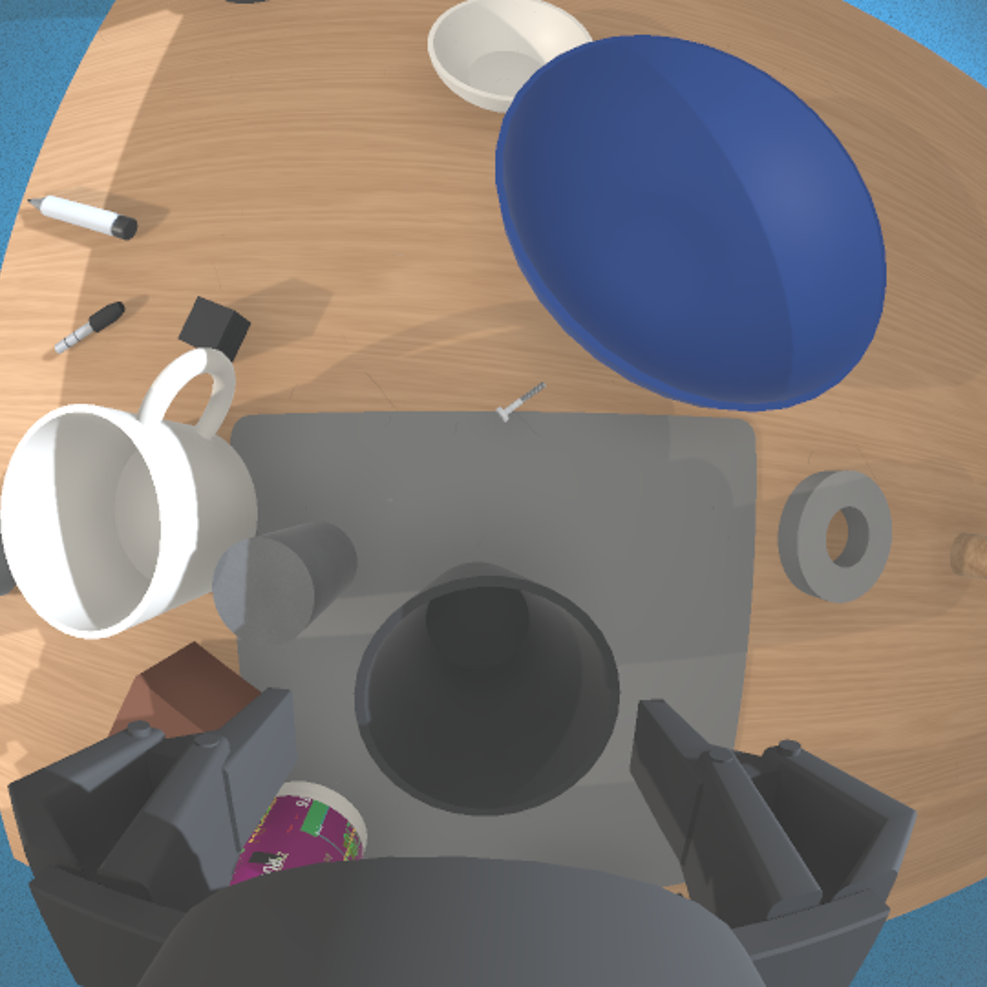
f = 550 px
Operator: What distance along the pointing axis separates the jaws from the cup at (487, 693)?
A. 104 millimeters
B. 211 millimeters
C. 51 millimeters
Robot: A. 104 millimeters
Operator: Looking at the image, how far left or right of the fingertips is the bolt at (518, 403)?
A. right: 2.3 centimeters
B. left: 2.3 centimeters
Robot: A. right: 2.3 centimeters
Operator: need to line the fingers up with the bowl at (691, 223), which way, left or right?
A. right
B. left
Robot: A. right
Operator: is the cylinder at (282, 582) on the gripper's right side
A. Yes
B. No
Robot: B. No
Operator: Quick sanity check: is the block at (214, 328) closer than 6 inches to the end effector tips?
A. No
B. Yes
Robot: A. No
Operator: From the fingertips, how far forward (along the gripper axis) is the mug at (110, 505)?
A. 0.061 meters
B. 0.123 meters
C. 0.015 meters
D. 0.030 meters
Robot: B. 0.123 meters
